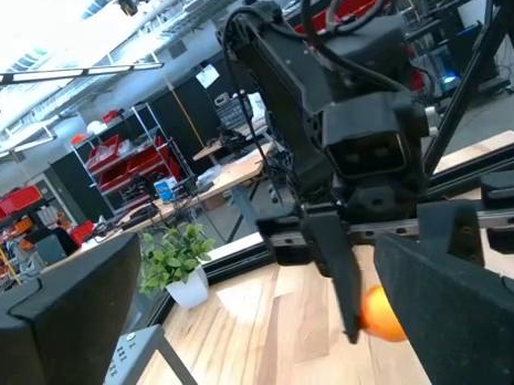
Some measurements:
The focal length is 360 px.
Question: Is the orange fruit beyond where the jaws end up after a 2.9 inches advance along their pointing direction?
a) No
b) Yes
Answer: a

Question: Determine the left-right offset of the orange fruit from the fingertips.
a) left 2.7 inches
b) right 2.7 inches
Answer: b

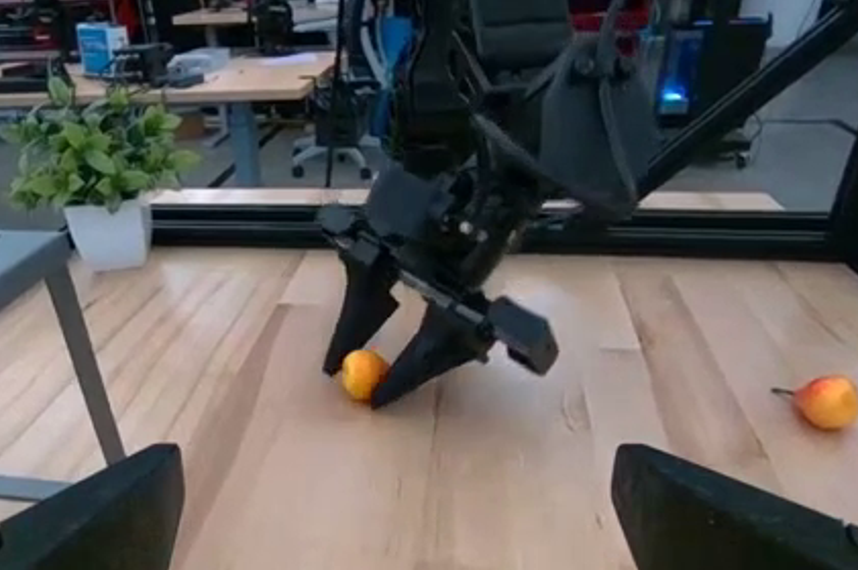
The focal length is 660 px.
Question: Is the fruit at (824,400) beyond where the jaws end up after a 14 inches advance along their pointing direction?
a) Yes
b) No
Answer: b

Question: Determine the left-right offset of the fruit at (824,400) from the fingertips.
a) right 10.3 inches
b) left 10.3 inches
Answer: a

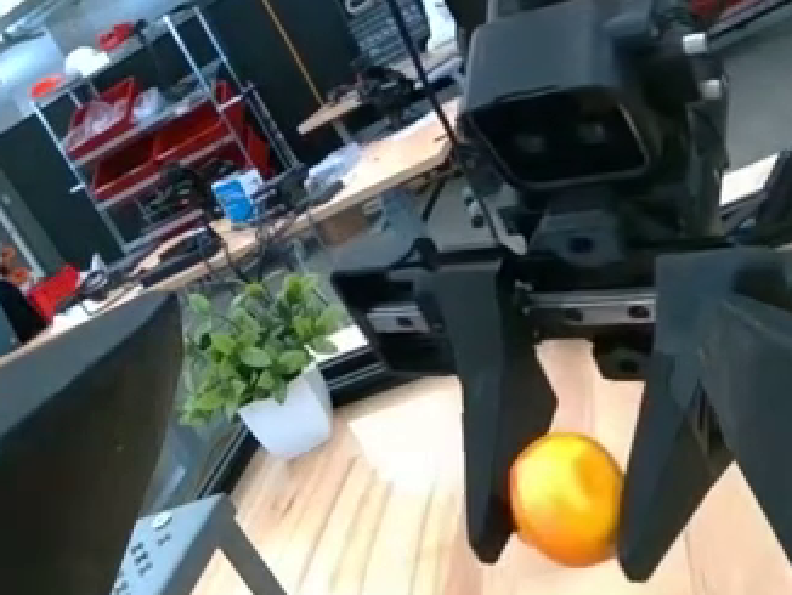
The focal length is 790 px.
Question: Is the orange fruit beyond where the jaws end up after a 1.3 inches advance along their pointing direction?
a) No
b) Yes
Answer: b

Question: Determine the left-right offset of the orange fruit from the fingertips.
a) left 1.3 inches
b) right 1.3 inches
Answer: b

